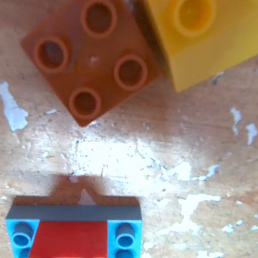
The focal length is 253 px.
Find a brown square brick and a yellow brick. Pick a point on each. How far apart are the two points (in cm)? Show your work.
Brown square brick: pixel (90, 54), depth ≈ 7.4 cm
Yellow brick: pixel (223, 18), depth ≈ 6.2 cm
Gap in the image plane ≈ 3.4 cm
Depth gap = 7.4 - 6.2 = 1.2 cm
Distance = √(gap in the image plane² + depth gap²) = √(3.4² + 1.2²) = 3.6 cm
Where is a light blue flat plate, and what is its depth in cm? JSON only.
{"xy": [123, 245], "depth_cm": 11.7}
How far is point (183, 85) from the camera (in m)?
0.082
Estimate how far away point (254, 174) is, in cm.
11.6
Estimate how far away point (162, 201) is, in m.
0.123
